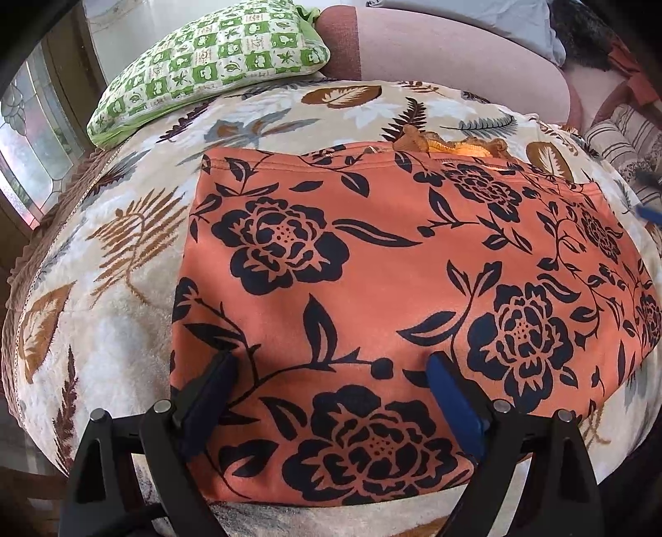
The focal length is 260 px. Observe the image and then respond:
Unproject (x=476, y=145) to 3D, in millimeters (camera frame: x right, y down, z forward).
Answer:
(173, -164, 233)

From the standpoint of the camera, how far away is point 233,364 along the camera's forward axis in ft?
0.335

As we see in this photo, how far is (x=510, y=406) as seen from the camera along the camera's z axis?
6.4cm

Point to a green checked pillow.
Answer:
(207, 62)

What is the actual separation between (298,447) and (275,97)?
456 millimetres

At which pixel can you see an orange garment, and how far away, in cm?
[393,268], 13.3 cm

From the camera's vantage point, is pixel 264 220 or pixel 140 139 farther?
pixel 140 139

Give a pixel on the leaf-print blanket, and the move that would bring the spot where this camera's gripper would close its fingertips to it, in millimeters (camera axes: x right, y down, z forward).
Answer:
[124,231], offset (-209, -88, 63)

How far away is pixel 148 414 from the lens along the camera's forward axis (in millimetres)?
60

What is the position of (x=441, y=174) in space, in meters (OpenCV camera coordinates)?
(0.091, -0.089, 0.180)

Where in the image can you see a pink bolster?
[454, 50]

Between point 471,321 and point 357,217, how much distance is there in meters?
0.090

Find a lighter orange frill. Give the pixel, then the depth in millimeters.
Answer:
[454, 144], 227 millimeters

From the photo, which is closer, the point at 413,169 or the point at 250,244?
the point at 250,244

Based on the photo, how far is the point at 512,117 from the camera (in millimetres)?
327

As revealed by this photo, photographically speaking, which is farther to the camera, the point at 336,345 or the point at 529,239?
the point at 529,239

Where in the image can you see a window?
(25, 144)

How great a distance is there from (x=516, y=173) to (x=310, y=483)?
0.310m

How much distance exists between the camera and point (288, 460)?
0.292 feet

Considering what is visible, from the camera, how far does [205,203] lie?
0.152m

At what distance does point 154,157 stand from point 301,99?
0.803 feet

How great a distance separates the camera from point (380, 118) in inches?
11.31

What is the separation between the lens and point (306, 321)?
0.387 feet
